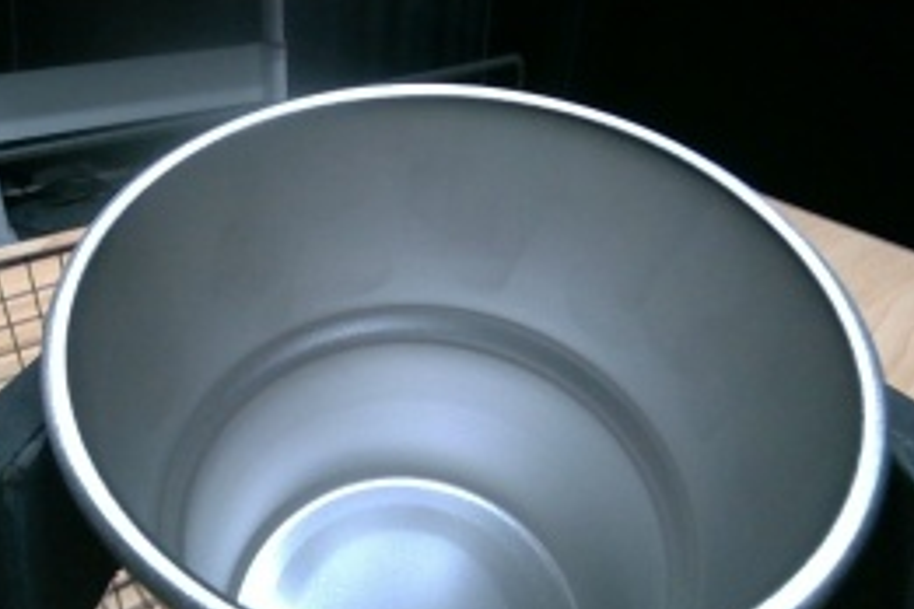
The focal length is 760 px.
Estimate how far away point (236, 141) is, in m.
0.087
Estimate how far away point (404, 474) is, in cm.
12.9
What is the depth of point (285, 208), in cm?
9.5
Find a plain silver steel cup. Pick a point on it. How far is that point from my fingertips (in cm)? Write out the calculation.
Where the fingertips would meet: at (419, 369), depth ~ 11.2 cm
Plain silver steel cup: at (467, 407), depth ~ 12.1 cm
Ahead = object depth - fingertip depth = 12.1 - 11.2 = 0.9 cm
Right of the fingertips ~ 0.8 cm
Down from the fingertips ~ 0.7 cm
Straight-line distance = sqrt(ahead**2 + right**2 + down**2) = sqrt(0.9**2 + 0.8**2 + 0.7**2) = 1.4 cm
